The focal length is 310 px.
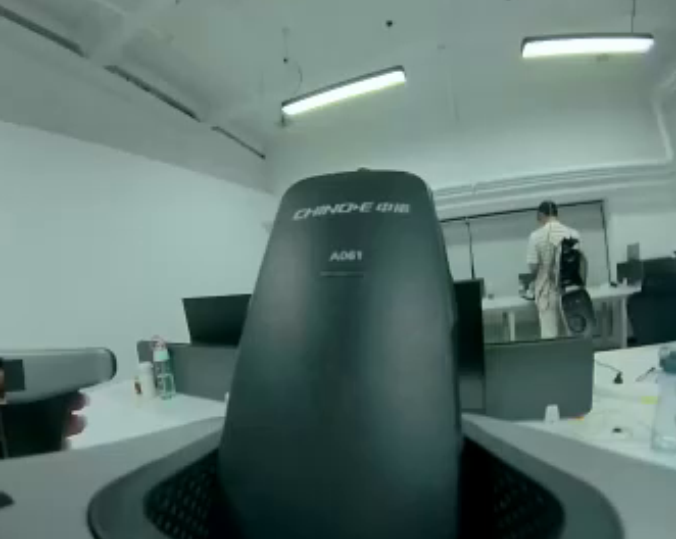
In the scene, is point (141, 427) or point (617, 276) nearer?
point (141, 427)

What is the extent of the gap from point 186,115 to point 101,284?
93.06 inches

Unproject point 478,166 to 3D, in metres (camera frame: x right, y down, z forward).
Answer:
(1.740, -1.282, 3.507)

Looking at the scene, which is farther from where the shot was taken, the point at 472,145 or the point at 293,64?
the point at 472,145

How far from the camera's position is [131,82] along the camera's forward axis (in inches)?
104.04

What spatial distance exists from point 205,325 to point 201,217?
2252 millimetres

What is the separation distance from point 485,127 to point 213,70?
326.2 centimetres

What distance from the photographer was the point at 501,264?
3749mm

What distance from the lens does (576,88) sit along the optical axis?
283.8 centimetres

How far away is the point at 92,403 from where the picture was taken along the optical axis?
4.107ft

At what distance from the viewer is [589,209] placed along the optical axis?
10.631ft

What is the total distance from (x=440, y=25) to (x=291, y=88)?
1695 millimetres

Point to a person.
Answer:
[548,266]

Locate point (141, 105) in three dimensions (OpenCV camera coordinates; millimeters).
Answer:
(-2138, -1783, 2811)

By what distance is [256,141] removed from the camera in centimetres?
463.5

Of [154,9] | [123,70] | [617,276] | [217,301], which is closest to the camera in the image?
[217,301]

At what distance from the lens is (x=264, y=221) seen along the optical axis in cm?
449.2

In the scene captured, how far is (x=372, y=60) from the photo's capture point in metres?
2.836
